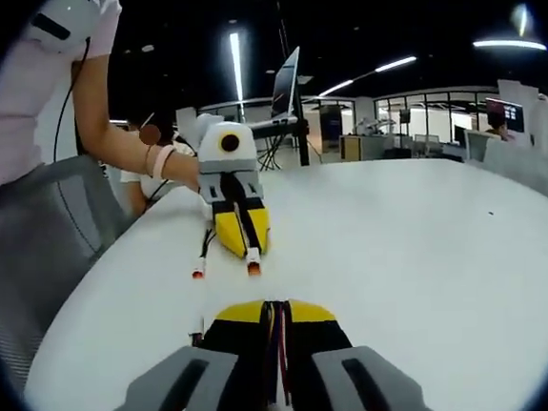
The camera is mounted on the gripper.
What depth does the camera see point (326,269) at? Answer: Close to 6.3 inches.
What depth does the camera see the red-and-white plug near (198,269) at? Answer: Close to 6.6 inches.
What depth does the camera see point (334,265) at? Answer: Close to 6.4 inches.
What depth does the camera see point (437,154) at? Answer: Close to 131.4 inches.
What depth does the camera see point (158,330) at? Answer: Close to 4.1 inches.
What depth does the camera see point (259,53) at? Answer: Close to 127.1 inches.
